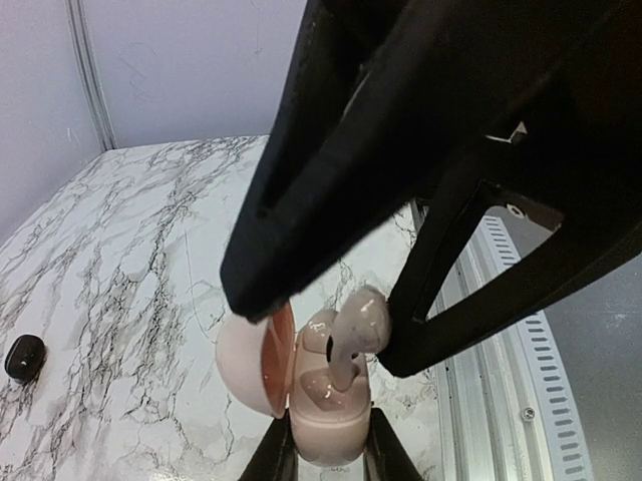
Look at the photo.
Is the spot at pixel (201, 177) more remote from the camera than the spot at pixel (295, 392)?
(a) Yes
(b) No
(a) Yes
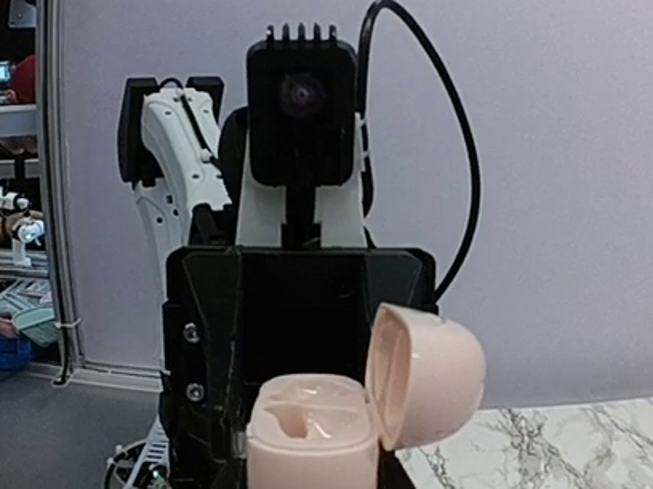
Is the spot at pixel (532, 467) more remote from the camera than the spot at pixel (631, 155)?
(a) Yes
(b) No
(b) No
